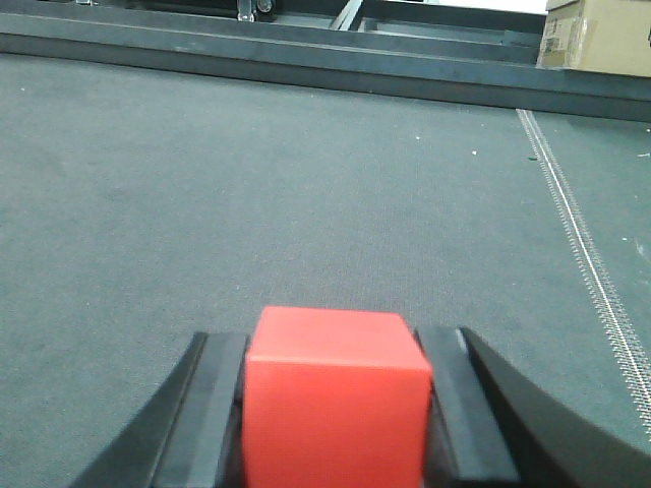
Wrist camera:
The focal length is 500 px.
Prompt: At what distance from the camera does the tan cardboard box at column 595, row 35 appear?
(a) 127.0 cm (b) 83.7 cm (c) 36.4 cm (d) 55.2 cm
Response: (b)

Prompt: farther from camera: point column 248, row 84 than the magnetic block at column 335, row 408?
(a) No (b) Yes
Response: (b)

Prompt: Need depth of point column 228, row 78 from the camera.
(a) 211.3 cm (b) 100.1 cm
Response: (b)

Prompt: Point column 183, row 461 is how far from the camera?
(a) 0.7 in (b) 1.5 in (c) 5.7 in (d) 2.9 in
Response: (d)

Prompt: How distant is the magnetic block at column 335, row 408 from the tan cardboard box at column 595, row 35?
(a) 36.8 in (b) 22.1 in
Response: (a)

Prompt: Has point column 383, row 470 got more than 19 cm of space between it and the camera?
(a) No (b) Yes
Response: (a)

